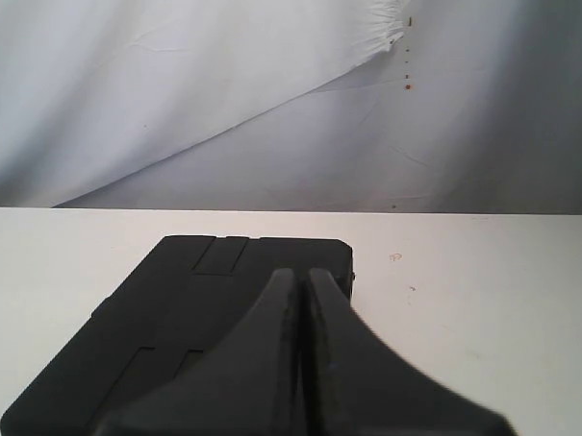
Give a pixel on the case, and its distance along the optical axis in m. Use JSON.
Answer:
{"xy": [181, 312], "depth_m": 0.409}

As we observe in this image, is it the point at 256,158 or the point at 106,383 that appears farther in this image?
the point at 256,158

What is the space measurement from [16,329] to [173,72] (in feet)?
1.814

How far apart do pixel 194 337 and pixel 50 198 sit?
81.6 centimetres

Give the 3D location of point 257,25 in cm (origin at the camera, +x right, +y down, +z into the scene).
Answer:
(-5.9, -33.9, 82.3)

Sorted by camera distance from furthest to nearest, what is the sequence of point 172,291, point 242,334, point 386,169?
point 386,169 > point 172,291 > point 242,334

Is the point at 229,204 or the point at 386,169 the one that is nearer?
the point at 386,169

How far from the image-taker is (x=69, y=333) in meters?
0.472

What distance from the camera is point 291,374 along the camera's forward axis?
0.246 ft

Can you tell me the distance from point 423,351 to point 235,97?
622 millimetres

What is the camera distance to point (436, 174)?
36.75 inches

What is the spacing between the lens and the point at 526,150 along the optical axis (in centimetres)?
88.3

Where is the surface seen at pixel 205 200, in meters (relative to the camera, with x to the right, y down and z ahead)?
(-0.184, -0.038, 1.018)

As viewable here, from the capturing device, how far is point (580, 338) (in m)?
0.446

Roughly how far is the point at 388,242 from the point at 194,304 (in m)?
0.292

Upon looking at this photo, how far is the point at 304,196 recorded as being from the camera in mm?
990

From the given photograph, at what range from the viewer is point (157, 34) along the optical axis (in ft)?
2.770

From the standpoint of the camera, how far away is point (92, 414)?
1.028 feet
